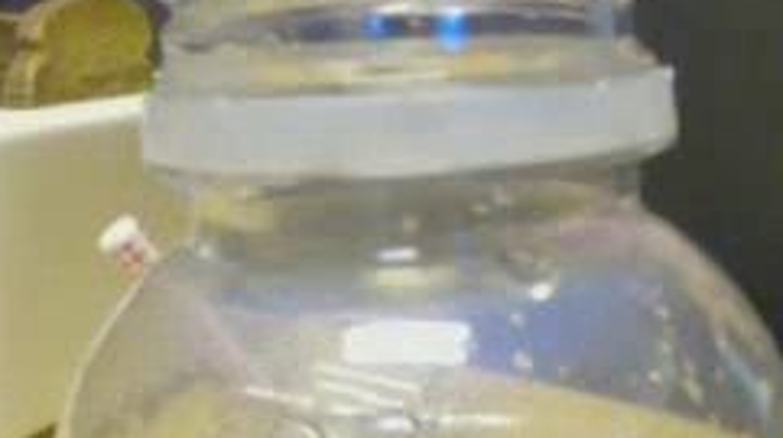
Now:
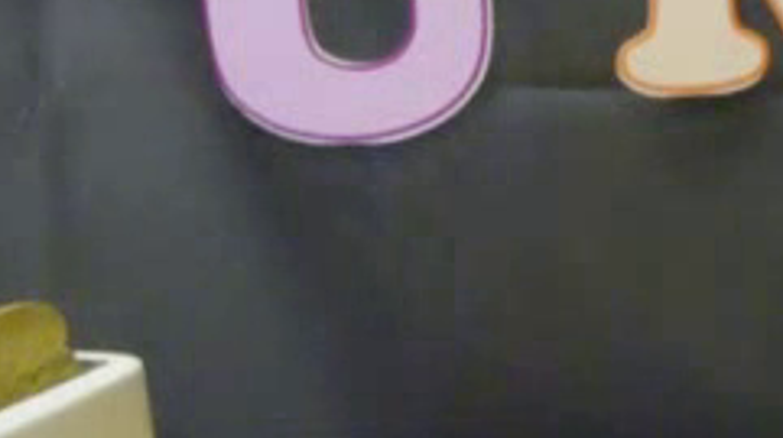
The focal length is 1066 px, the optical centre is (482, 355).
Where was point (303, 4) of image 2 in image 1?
out of view
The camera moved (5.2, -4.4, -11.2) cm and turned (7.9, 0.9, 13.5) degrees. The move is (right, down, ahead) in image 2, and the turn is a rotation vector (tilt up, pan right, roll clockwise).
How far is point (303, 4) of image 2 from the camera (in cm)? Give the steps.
Match in image 1: out of view, so can't triangulate
Depth ≈ 87.4 cm
